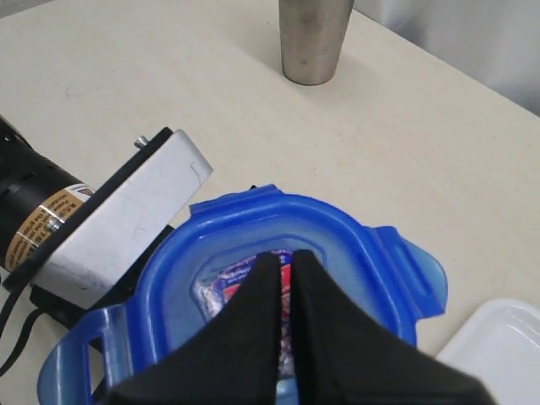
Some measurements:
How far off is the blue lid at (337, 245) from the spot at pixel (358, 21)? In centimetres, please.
~49.9 centimetres.

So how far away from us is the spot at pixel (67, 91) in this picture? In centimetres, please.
~46.0 centimetres.

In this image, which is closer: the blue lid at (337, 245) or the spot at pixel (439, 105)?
The blue lid at (337, 245).

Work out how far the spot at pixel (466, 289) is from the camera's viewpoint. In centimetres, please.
~32.4 centimetres.

